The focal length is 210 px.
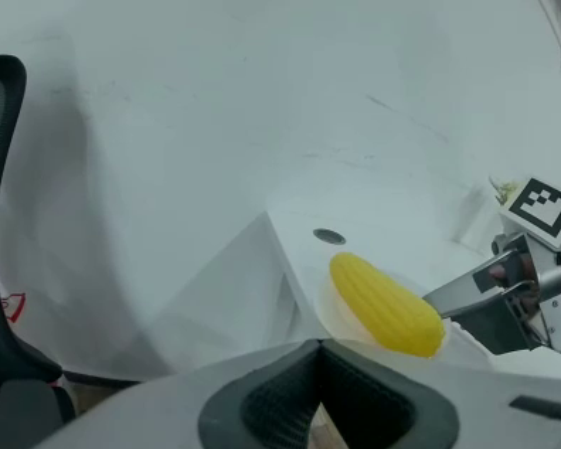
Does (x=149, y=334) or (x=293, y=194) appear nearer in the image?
(x=293, y=194)

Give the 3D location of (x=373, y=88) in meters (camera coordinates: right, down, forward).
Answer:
(0.208, -0.328, 0.431)

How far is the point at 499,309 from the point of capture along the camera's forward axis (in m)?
0.123

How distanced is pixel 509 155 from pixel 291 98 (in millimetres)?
983

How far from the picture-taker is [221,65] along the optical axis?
370 mm

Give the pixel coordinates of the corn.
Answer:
(384, 305)

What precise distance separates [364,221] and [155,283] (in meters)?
0.593

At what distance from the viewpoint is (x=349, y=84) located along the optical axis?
1.380 feet

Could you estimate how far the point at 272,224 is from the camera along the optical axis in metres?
0.427

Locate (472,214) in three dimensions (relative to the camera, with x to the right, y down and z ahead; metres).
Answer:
(0.785, -0.053, 0.673)

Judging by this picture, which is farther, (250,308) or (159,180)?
(250,308)

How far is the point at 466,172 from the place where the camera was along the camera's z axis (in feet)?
1.912

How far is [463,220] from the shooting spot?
674 mm

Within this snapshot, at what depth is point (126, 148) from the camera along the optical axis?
0.393m

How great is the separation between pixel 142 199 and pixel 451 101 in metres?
0.859

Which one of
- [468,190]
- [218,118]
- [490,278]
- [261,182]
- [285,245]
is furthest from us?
[468,190]

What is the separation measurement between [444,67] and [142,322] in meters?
1.147

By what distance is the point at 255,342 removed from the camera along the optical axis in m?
0.682
